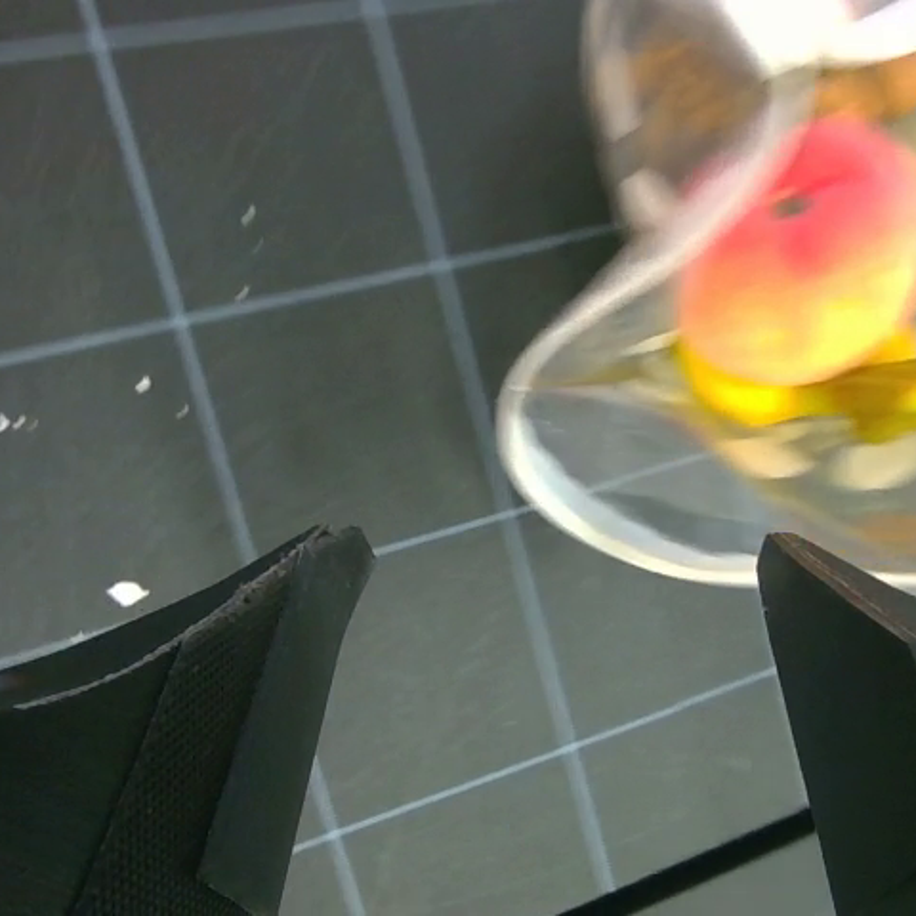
Is the peach @ 827,268 positioned to the left or right of the gripper in this frame? Tell me briefly.
=> Right!
Tell me how much farther the gripper must advance to line up with the peach @ 827,268. Tell me briefly.
=> 9.6 cm in the pointing direction.
